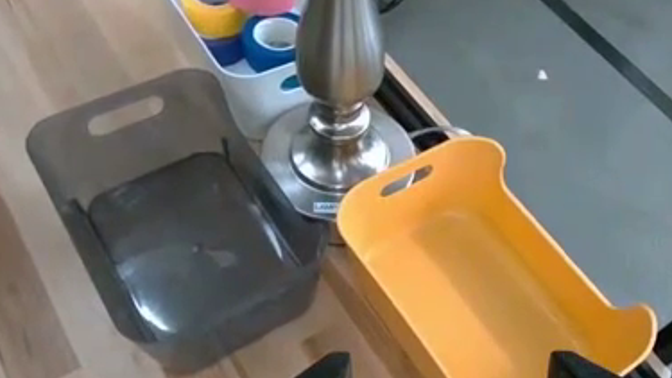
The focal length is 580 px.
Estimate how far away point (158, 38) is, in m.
0.562
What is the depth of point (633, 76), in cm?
192.3
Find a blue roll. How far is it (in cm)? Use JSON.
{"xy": [271, 31], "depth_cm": 51.0}
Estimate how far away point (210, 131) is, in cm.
47.9
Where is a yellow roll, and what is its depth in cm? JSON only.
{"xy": [215, 17], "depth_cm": 51.2}
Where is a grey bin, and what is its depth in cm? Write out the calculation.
Location: (199, 248)
Endpoints: (123, 90), (254, 338)
Size in the image = √((254 − 123)² + (338 − 90)²) = 280 px
Real size ≈ 20.7 cm
Depth = focal length × real size / size in the image = 580 × 20.7 / 280 = 42.9 cm
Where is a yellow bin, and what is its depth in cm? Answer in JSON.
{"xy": [486, 301], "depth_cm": 45.4}
